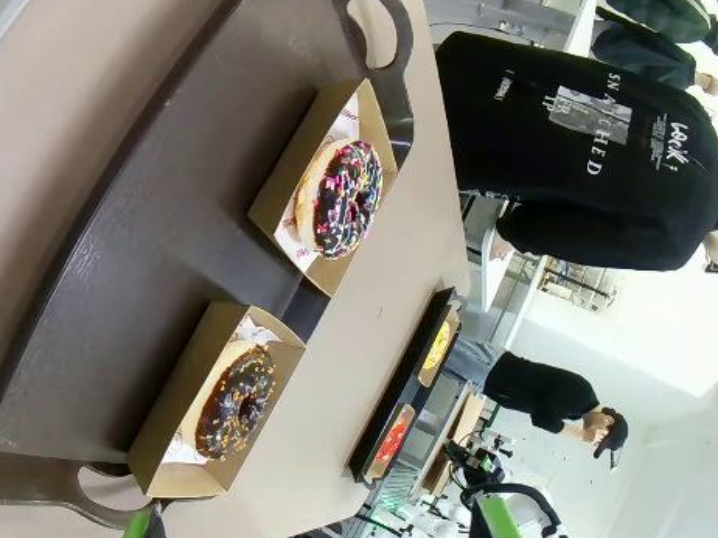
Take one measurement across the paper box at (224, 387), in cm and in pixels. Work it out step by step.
Physical span: about 14.9 cm
Edge pixels: (166, 496), (265, 313)
Span in pixels = sqrt((265 - 166)^2 + (496 - 313)^2) = 208 px
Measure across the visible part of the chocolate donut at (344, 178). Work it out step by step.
Physical span: about 8.9 cm
Edge pixels: (319, 252), (357, 140)
Span in pixels = sqrt((357 - 319)^2 + (252 - 140)^2) = 118 px
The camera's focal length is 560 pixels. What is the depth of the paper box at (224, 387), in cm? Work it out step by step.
Depth = focal length * physical span / span in pixels = 560 * 14.9 / 208 = 40.1 cm
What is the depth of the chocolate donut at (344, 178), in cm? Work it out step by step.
Depth = focal length * physical span / span in pixels = 560 * 8.9 / 118 = 42.2 cm
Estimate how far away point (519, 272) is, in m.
3.84
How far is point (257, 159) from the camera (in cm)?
35.7
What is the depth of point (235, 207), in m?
0.36
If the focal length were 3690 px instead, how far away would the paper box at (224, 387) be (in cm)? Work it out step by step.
Depth = focal length * physical span / span in pixels = 3690 * 14.9 / 208 = 264.3 cm
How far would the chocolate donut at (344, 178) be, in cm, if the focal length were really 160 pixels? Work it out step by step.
Depth = focal length * physical span / span in pixels = 160 * 8.9 / 118 = 12.1 cm
